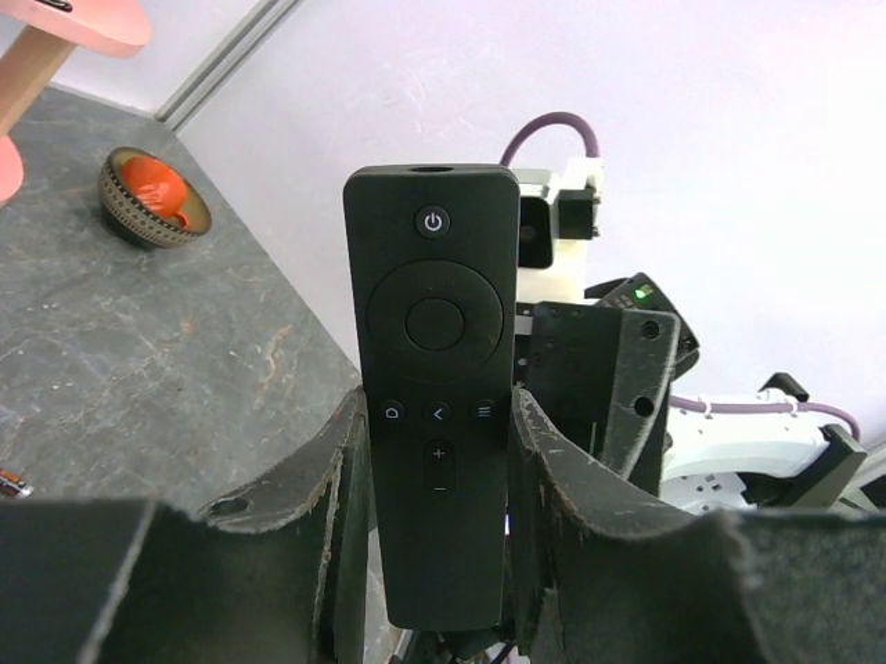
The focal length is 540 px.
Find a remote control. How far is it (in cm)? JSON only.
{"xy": [432, 228], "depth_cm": 11.9}
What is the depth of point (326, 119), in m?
0.800
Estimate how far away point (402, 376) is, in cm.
13.5
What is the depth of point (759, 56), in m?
0.689
